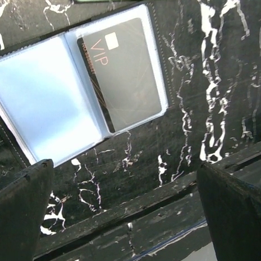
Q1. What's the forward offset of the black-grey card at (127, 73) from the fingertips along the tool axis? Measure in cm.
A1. 9.0 cm.

